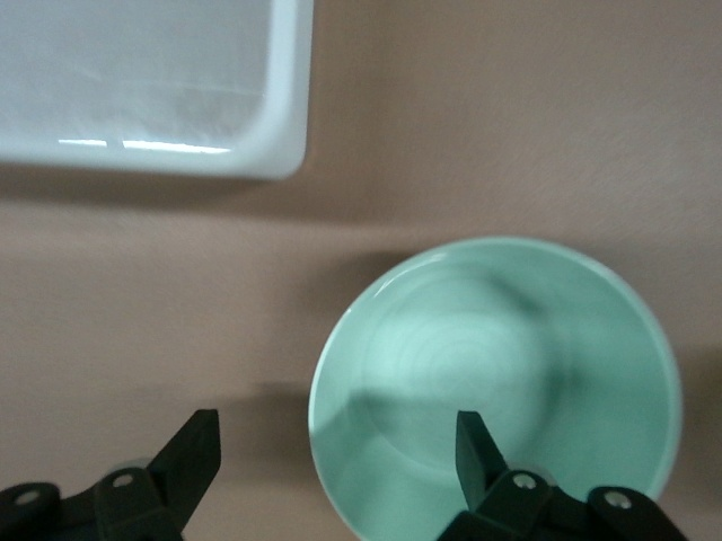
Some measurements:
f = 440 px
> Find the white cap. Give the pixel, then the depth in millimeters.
Not in view.
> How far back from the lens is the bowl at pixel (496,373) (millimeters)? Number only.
188
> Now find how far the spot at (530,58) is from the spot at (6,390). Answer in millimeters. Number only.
257
